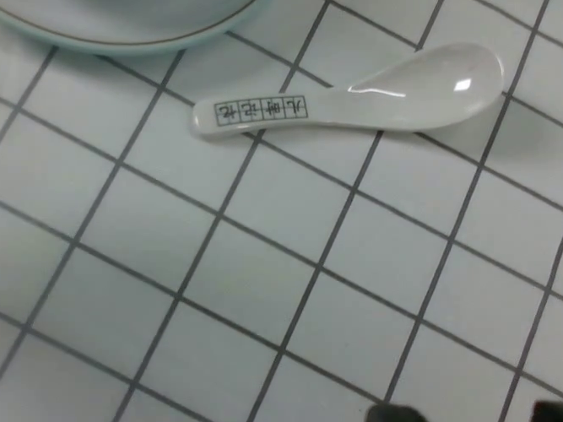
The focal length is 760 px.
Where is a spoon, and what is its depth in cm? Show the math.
Location: (432, 89)
Edge pixels: (224, 135), (502, 72)
Apparent size = sqrt((502 - 224)**2 + (135 - 72)**2) = 285 px
Actual size ~ 12.2 cm
Depth = focal length * actual size / apparent size = 760 * 12.2 / 285 = 32.5 cm
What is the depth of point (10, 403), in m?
0.29
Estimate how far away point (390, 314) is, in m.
0.33
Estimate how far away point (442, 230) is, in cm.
34.1
